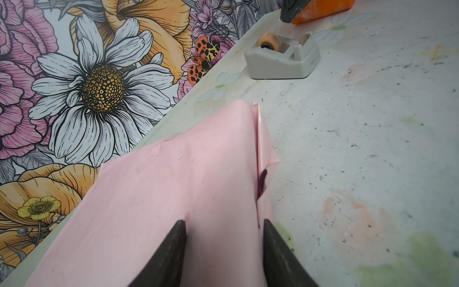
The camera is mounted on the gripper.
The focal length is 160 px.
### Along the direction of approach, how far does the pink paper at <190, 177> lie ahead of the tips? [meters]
Ignoring sideways offset, the pink paper at <190, 177> is ahead of the fingertips along the tool axis by 0.030m.

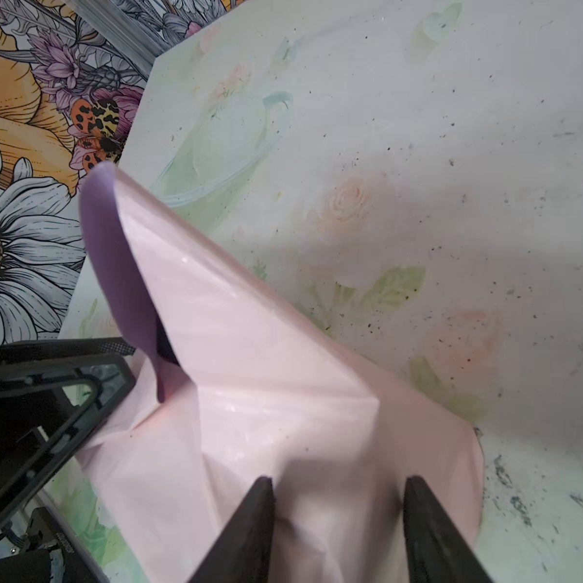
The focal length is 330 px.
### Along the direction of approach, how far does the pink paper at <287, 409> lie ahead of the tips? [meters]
Ignoring sideways offset, the pink paper at <287, 409> is ahead of the fingertips along the tool axis by 0.009m.

